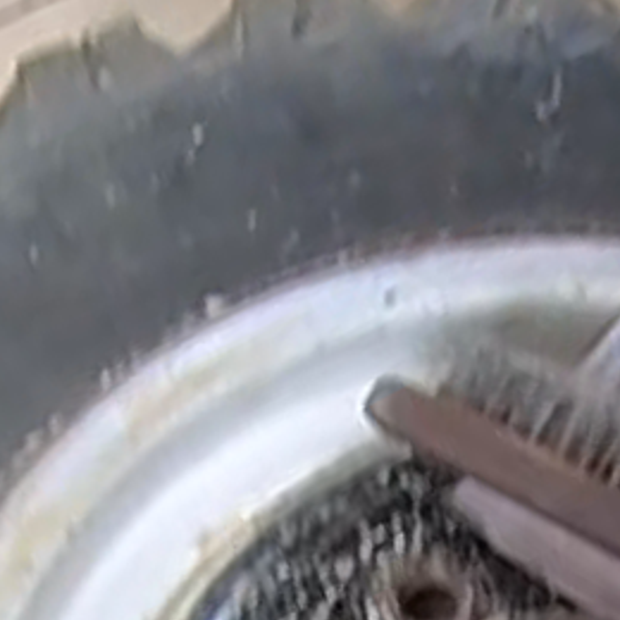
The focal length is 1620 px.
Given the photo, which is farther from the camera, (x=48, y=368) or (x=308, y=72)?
(x=308, y=72)

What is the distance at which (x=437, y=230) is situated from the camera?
2.171 ft

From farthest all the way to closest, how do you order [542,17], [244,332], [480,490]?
[542,17]
[244,332]
[480,490]

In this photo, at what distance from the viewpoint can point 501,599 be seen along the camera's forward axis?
22.42 inches

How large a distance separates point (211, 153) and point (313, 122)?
0.04 m

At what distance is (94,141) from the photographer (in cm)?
66.1

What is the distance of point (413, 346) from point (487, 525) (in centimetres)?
9.9

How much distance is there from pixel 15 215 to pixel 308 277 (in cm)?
11.5

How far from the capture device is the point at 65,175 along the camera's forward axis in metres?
0.65

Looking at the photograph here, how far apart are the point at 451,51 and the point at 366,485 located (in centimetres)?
20.4

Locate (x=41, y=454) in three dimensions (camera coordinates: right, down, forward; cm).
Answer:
(-9.8, 5.3, 59.8)

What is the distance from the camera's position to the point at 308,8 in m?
0.74

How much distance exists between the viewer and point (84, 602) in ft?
1.93

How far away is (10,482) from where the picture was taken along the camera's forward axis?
588 mm

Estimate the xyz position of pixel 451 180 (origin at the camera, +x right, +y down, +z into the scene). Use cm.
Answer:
(5.8, -5.3, 66.5)

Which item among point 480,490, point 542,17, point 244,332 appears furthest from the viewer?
point 542,17

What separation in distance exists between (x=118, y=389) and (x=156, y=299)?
0.04m

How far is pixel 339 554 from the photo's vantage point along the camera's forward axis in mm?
581

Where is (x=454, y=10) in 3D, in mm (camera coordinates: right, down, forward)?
(64, -130, 721)

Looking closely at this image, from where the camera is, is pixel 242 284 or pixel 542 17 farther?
pixel 542 17

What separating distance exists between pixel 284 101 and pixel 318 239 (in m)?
0.06

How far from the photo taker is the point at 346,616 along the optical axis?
575 mm
